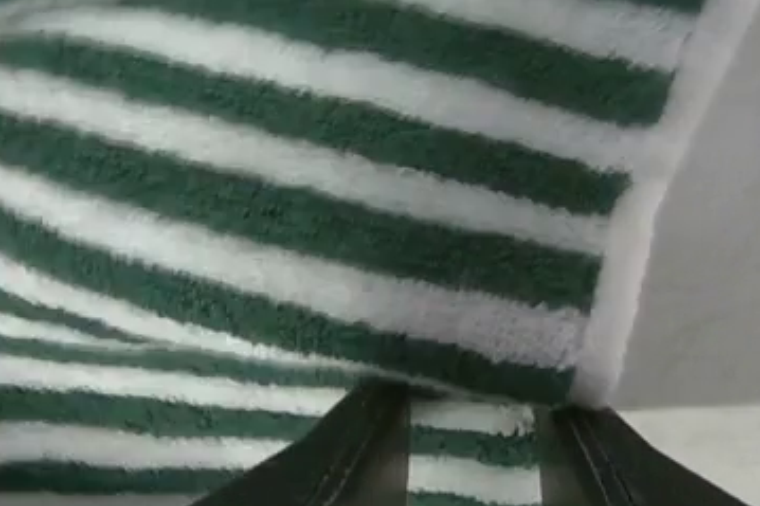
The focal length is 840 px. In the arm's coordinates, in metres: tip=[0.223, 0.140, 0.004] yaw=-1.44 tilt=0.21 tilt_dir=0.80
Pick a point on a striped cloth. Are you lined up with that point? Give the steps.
Striped cloth: at (229, 102)
Where the gripper would land: (459, 385)
Gap right in the image ≈ -0.031 m
Gap up in the image ≈ 0.056 m
Image right, in the arm's axes = (cos(yaw), sin(yaw)) = (cos(-1.44), sin(-1.44)) = (0.130, -0.991)
Image up, in the arm's axes = (-sin(yaw), cos(yaw)) = (0.991, 0.130)
Move = gap right × image right + gap up × image up = -0.031 × (0.130, -0.991) + 0.056 × (0.991, 0.130) = (0.051, 0.038) m
Goal = tip + move = (0.223, 0.140) + (0.051, 0.038) = (0.274, 0.178) m
Length of the move = √(0.051² + 0.038²) = 0.064 m
Lined up (within 0.02 m)? 0.064 ≥ 0.02, so no
